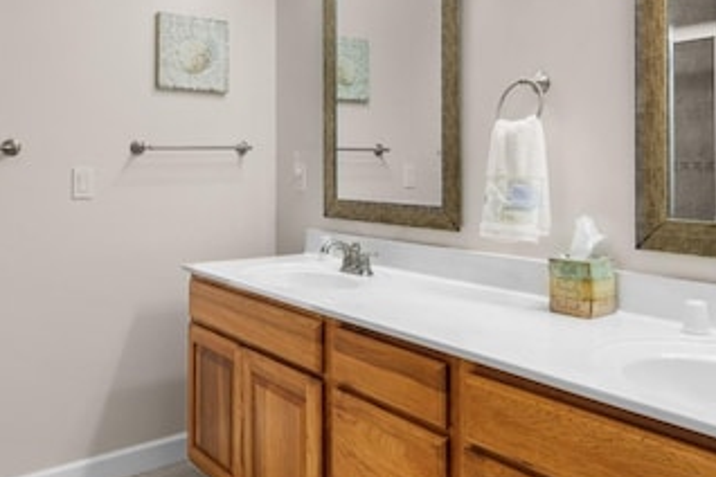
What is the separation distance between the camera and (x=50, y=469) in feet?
8.10

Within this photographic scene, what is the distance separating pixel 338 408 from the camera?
171cm

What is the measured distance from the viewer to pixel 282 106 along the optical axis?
2.84 m

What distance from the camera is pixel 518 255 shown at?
1.90m

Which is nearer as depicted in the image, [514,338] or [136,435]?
[514,338]

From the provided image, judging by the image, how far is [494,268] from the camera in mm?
1934

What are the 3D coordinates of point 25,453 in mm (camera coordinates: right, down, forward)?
(-1129, 720, 2425)

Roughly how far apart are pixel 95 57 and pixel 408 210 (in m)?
1.25

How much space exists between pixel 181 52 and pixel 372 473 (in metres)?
1.72

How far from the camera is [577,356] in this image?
50.7 inches

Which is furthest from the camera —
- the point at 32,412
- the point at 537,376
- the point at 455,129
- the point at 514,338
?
the point at 32,412

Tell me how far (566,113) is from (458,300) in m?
0.56

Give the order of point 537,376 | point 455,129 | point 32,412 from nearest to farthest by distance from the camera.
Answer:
point 537,376 < point 455,129 < point 32,412

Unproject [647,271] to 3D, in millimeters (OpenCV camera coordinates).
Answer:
(670, 70, 1606)

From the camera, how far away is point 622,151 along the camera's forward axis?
1.62 meters

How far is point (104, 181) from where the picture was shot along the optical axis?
8.13 feet

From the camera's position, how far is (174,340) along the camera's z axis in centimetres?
271

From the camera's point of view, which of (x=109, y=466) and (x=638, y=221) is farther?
(x=109, y=466)

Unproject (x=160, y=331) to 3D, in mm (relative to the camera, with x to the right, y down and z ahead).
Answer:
(-753, 347, 2675)

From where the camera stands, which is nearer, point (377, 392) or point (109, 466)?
point (377, 392)

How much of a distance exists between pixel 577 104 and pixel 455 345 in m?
0.74

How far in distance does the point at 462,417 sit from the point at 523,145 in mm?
736

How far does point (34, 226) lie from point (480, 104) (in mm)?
1558
